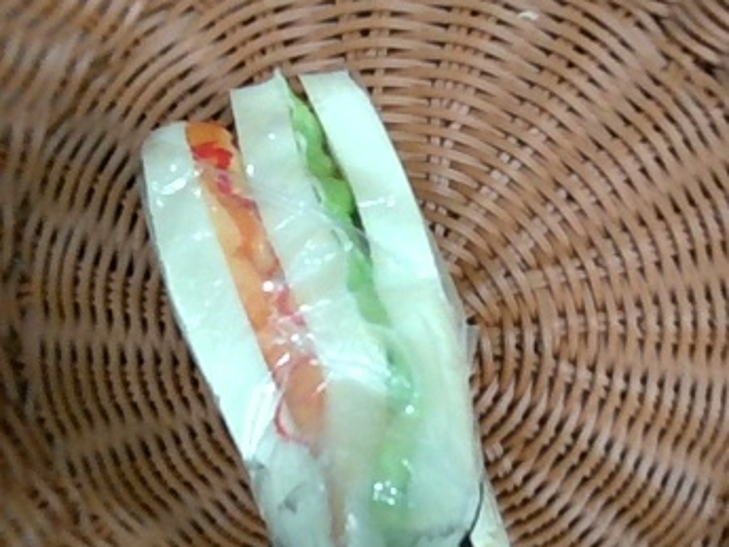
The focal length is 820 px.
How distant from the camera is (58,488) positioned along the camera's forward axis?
244mm

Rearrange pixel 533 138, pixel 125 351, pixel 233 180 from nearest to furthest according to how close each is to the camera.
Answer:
pixel 233 180 → pixel 533 138 → pixel 125 351

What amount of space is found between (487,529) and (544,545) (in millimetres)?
104

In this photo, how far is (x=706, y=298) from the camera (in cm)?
21.8

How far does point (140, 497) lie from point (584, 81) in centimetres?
17.0

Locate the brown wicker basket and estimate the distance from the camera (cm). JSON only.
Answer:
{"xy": [713, 165], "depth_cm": 21.1}

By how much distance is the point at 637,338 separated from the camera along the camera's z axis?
22.0 centimetres

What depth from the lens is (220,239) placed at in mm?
162

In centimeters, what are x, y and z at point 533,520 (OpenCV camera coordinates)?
(4.8, 7.0, 23.1)

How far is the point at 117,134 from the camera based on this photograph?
22.8 cm

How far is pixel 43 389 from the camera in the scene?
0.241m

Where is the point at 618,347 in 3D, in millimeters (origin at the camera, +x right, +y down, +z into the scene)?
(70, 20, 220)

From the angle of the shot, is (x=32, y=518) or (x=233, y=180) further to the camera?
(x=32, y=518)

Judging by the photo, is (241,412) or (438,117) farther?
(438,117)

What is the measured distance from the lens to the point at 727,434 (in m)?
0.222

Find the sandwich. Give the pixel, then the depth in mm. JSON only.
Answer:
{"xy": [322, 398], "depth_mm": 143}

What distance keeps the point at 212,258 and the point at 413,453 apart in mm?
54

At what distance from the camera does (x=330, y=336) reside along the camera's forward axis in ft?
0.486

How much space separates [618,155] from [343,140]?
8.3 centimetres
